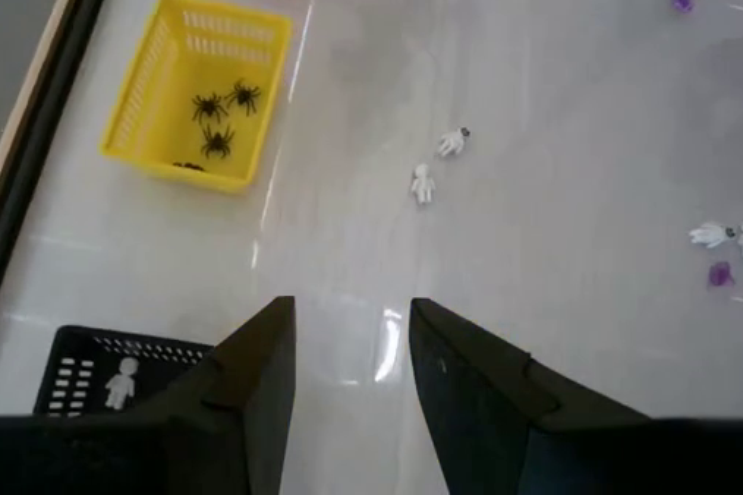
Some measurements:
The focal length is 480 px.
L/R offset to the black basket at column 110, row 371 from the tips?
A. 15.5 cm right B. 15.5 cm left
B.
Suppose you drive the end effector forward by 9 cm. Would you still come up short of the black basket at column 110, row 371?
A. Yes B. No
A.
